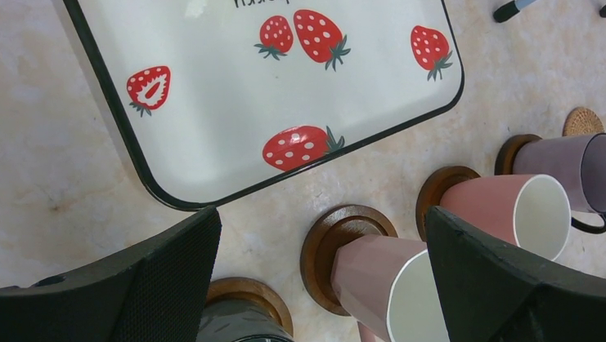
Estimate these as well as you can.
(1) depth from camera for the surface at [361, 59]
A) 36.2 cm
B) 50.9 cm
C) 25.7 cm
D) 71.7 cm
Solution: A
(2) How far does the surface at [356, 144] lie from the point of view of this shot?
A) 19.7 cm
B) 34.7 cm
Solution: B
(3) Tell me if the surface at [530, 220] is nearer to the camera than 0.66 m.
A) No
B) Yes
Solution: B
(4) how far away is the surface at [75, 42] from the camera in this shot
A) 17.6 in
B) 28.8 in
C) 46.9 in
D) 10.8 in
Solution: D
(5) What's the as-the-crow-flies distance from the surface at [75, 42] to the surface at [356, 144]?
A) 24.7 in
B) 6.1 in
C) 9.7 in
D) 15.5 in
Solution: C
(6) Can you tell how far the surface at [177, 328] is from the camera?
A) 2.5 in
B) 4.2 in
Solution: B
